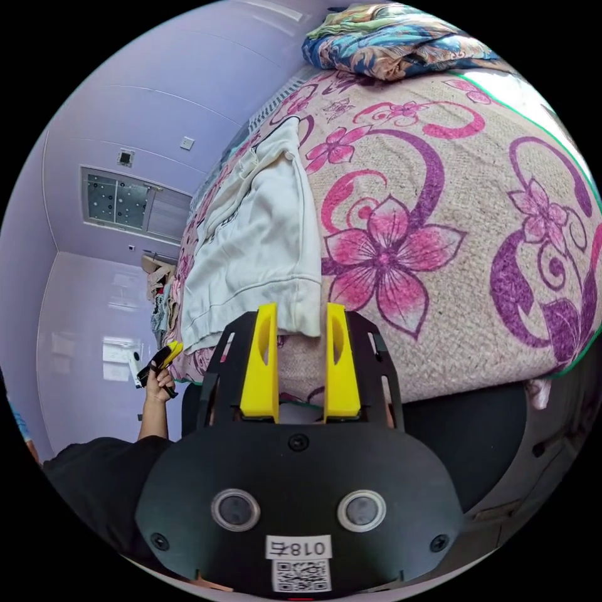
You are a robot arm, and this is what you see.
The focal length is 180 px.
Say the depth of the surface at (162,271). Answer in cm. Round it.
About 188 cm.
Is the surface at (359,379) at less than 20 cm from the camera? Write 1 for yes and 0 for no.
1
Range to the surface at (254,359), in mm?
About 79 mm.
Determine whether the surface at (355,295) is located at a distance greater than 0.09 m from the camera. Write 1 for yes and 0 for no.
1
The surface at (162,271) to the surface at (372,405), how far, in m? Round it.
About 2.66 m.
